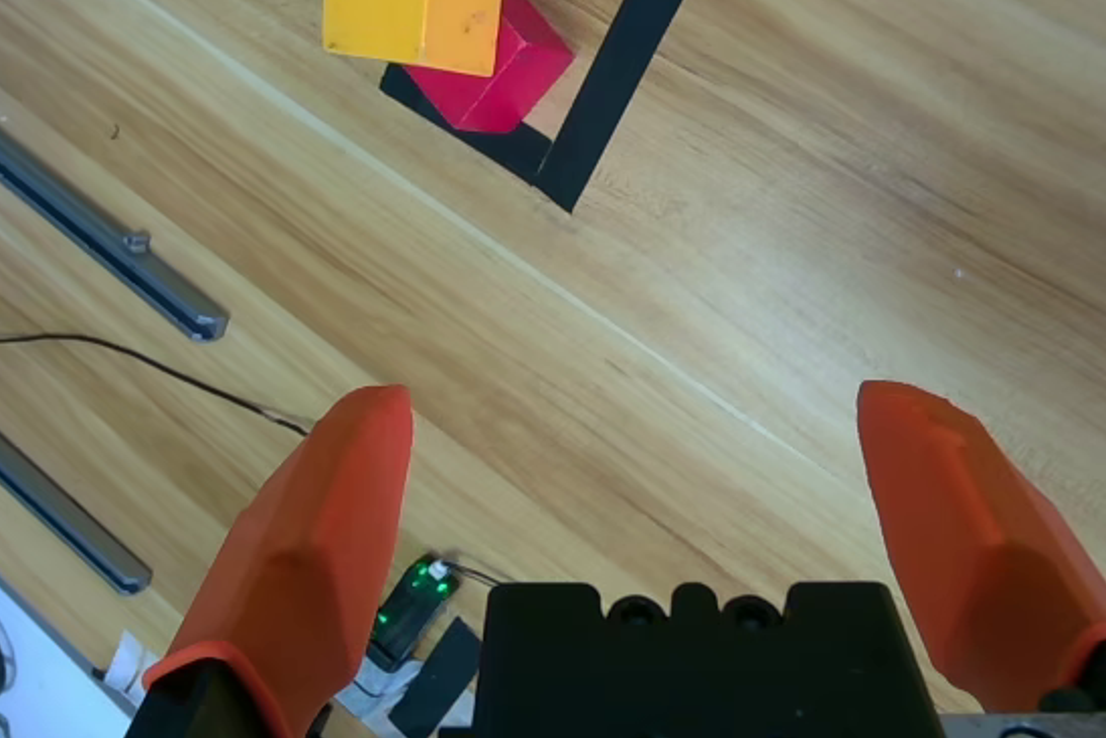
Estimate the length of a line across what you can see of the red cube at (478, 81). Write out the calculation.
Real size: about 5.1 cm
Endpoints: (441, 114), (546, 22)
Apparent size = sqrt((546 - 441)^2 + (114 - 22)^2) = 140 px
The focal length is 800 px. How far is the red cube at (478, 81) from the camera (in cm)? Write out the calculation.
Depth = focal length * real size / apparent size = 800 * 5.1 / 140 = 29.1 cm
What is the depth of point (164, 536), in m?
0.46
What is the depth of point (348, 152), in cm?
34.6
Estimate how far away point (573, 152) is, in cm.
30.5
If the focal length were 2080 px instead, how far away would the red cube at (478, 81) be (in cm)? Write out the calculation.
Depth = focal length * real size / apparent size = 2080 * 5.1 / 140 = 75.8 cm
